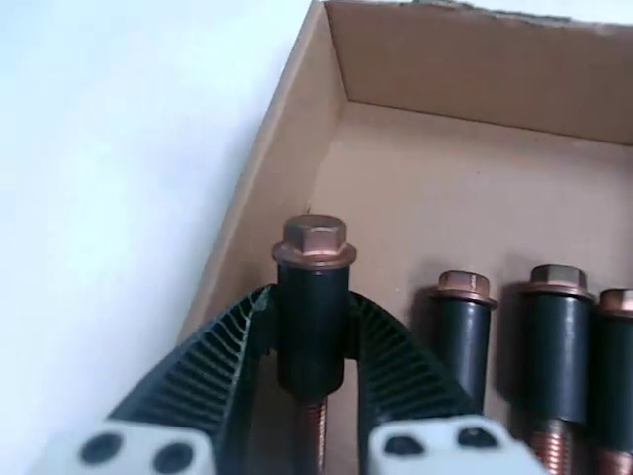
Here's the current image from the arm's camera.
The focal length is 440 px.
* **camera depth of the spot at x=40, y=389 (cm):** 17.4
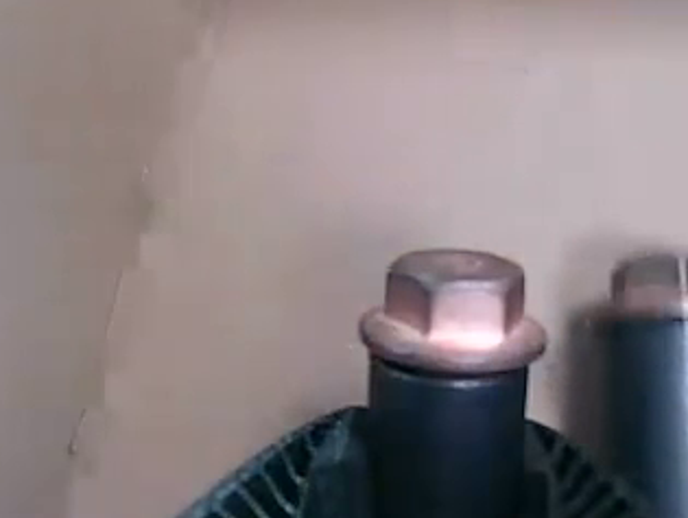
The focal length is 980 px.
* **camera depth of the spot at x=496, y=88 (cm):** 17.2
